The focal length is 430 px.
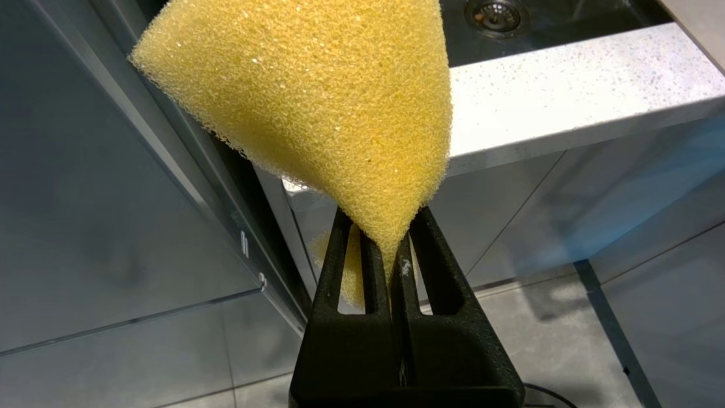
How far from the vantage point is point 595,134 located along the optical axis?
42.7 centimetres

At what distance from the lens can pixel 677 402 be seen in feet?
3.136

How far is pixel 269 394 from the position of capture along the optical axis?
107.4 cm

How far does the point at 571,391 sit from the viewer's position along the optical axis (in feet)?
3.697

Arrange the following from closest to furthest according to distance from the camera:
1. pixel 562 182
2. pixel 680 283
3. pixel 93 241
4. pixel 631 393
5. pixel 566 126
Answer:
pixel 93 241
pixel 566 126
pixel 562 182
pixel 680 283
pixel 631 393

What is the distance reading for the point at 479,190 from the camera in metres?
0.514

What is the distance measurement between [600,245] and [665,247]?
144 millimetres

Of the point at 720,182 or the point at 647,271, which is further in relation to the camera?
the point at 647,271

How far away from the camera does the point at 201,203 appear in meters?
0.317

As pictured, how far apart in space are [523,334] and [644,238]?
424mm

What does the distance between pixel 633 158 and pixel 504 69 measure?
0.242 metres

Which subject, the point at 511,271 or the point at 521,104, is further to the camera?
the point at 511,271

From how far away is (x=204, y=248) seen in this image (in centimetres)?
37.6

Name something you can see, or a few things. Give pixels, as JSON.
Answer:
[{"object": "yellow sponge", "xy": [319, 91]}]

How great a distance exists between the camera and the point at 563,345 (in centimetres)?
118.2

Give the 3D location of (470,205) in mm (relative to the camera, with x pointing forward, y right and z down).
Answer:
(545, 136, 1)

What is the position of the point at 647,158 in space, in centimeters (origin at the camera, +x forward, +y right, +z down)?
(56.5, 37.2, -5.9)

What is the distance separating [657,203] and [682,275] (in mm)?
178
